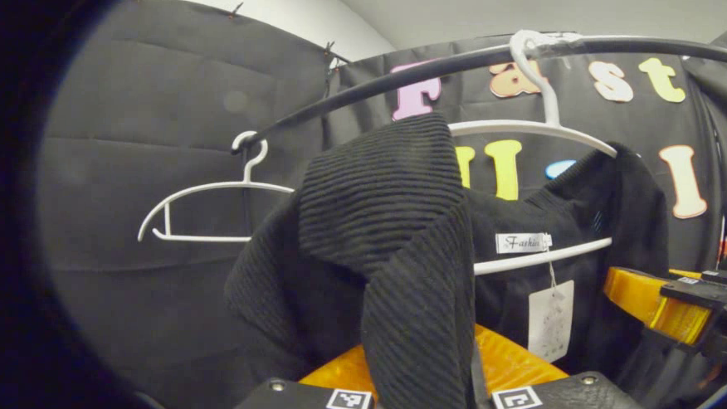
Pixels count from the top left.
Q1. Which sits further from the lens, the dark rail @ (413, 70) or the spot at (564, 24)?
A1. spot at (564, 24)

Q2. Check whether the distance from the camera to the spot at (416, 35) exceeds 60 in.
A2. yes

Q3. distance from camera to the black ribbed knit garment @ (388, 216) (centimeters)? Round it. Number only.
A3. 9

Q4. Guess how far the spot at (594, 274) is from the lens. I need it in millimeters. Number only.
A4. 152

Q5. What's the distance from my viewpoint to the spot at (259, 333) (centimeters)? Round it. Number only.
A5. 11

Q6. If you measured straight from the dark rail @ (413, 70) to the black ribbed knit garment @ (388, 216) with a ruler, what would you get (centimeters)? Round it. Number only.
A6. 20

